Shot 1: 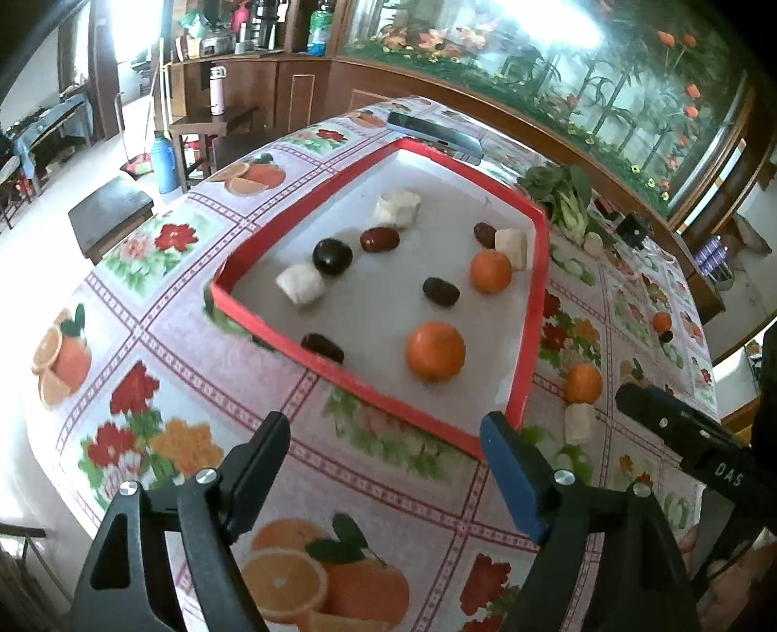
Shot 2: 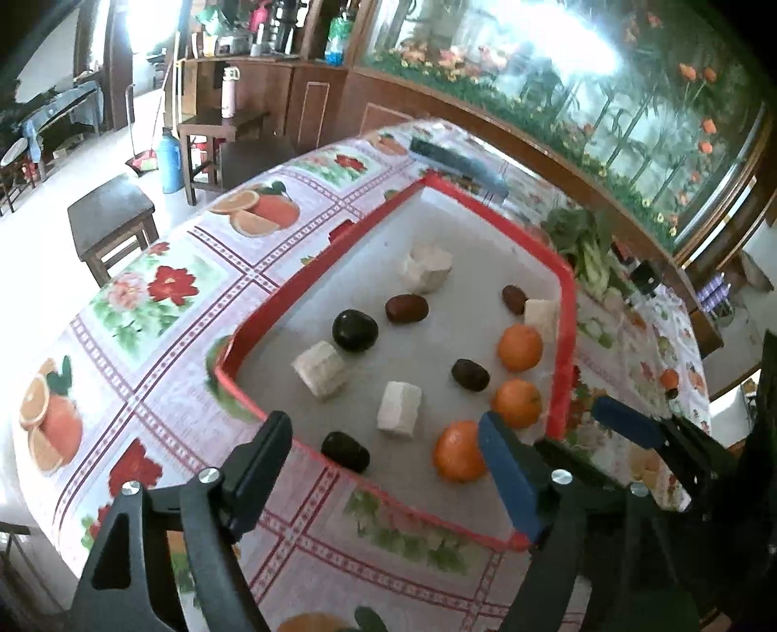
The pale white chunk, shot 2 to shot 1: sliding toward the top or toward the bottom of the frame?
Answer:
toward the top
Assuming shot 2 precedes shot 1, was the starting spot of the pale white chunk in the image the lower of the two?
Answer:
yes
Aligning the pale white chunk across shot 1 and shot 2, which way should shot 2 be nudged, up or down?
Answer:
up
